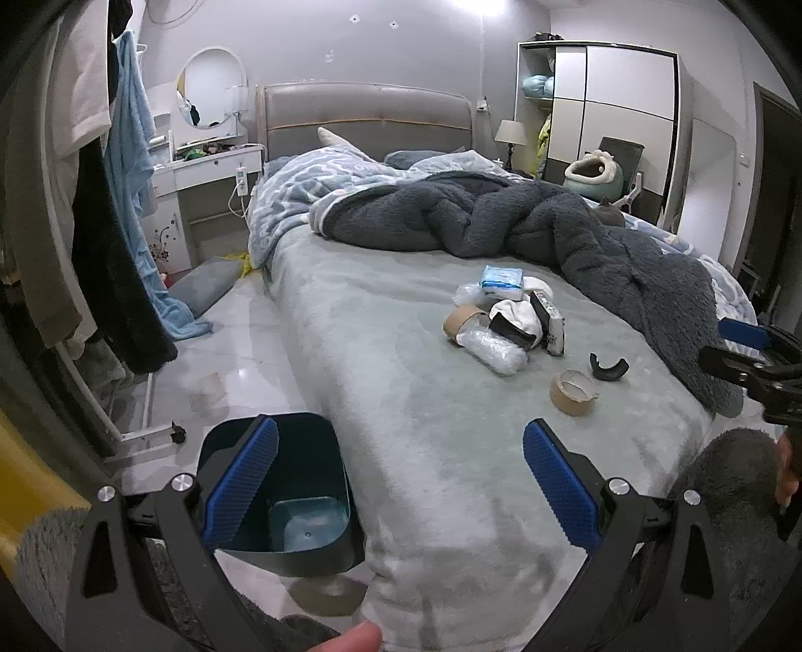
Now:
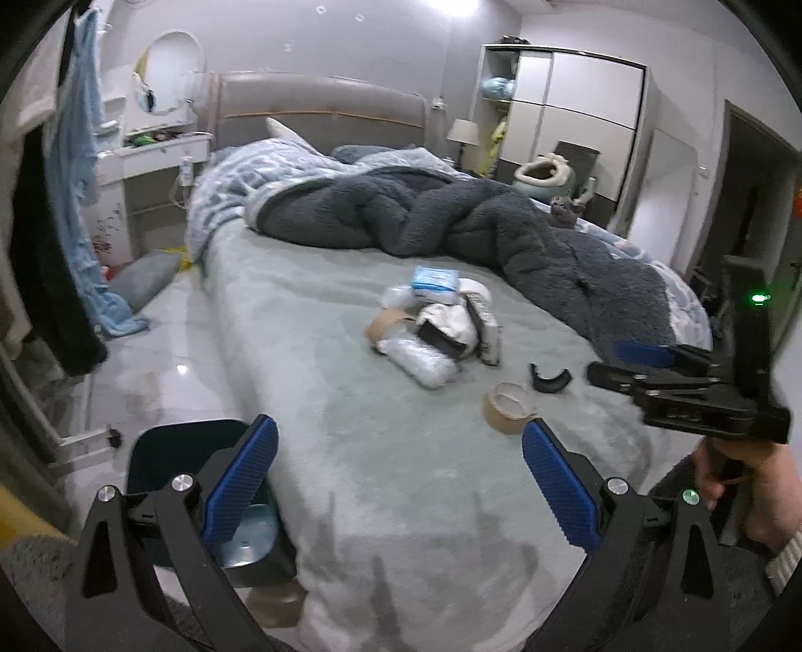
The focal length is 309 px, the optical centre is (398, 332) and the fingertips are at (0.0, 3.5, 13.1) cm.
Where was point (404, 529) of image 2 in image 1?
[483, 500]
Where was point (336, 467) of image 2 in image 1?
[420, 446]
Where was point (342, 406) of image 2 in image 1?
[425, 393]
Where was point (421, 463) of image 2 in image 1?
[500, 440]
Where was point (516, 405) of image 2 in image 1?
[579, 391]
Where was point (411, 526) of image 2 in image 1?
[490, 497]
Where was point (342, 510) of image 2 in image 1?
[424, 485]
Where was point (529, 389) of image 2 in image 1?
[590, 377]
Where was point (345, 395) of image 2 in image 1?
[428, 383]
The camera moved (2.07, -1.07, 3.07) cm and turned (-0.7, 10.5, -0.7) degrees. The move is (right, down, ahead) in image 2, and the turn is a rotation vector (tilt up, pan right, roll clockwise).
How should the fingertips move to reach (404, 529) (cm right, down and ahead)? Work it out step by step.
Same point in image 1: (483, 500)
Lens distortion: too large to triangulate
Estimated depth ~ 18.0 cm
Right of the camera ~ 0.4 cm
Down from the camera ~ 13.5 cm
From the fingertips = (right, down, depth) - fingertips = (0.4, 13.5, 18.0) - (0.0, 3.5, 13.1) = (0.4, 10.0, 4.9) cm
If I closed now, would that point be between the fingertips? no
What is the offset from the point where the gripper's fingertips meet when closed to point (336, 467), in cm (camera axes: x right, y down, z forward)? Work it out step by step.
Same point in image 1: (420, 446)
Lens distortion: too large to triangulate
Estimated depth ~ 22.3 cm
Right of the camera ~ -4.9 cm
Down from the camera ~ 10.6 cm
From the fingertips = (right, down, depth) - fingertips = (-4.9, 10.6, 22.3) - (0.0, 3.5, 13.1) = (-4.9, 7.1, 9.2) cm
If I closed now, would that point be between the fingertips? no
